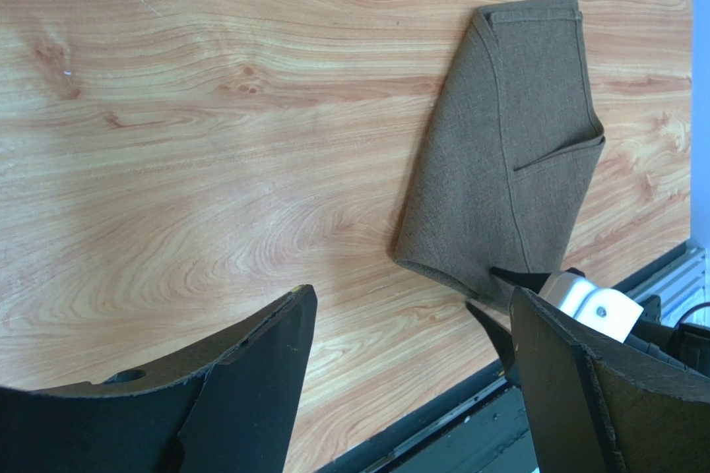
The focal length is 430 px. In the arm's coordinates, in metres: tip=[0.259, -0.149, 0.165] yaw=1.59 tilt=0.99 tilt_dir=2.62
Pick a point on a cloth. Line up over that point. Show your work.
Cloth: pixel (515, 139)
Where the gripper would land: (262, 255)
Offset right in the image ≈ 0.245 m
Offset up in the image ≈ 0.099 m
Image right, in the arm's axes = (cos(yaw), sin(yaw)) = (cos(1.59), sin(1.59)) = (-0.019, 1.000)
Image up, in the arm's axes = (-sin(yaw), cos(yaw)) = (-1.000, -0.019)
Move = offset right * image right + offset up * image up = 0.245 * (-0.019, 1.000) + 0.099 * (-1.000, -0.019) = (-0.104, 0.243) m
Goal = tip + move = (0.259, -0.149) + (-0.104, 0.243) = (0.155, 0.094) m
Length of the move = sqrt((-0.104)^2 + 0.243^2) = 0.264 m
Already lined up (within 0.02 m)? 0.264 >= 0.02, so no
